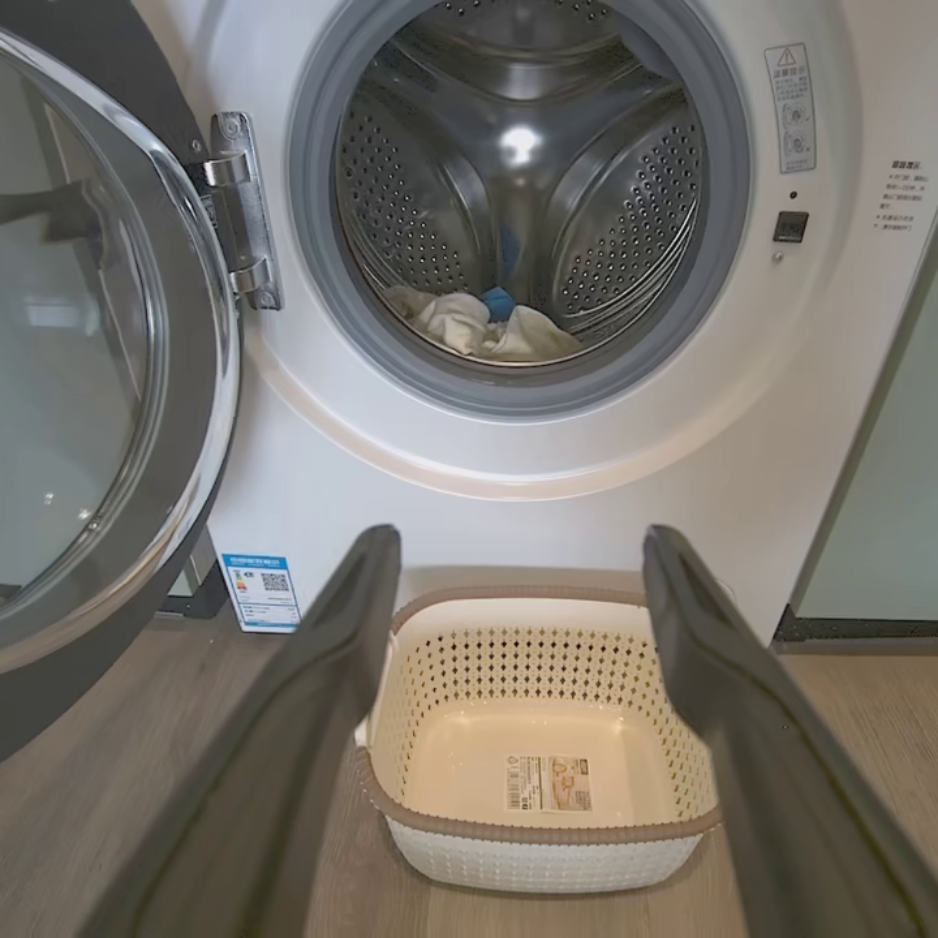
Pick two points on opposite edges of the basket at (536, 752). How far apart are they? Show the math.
Physical span ≈ 23.4 cm
Edge pixels: (536, 590), (536, 891)
Apparent span = 891 - 590 = 301 px
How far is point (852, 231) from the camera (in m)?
0.446
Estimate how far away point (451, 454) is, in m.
0.566
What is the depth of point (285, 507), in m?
0.587
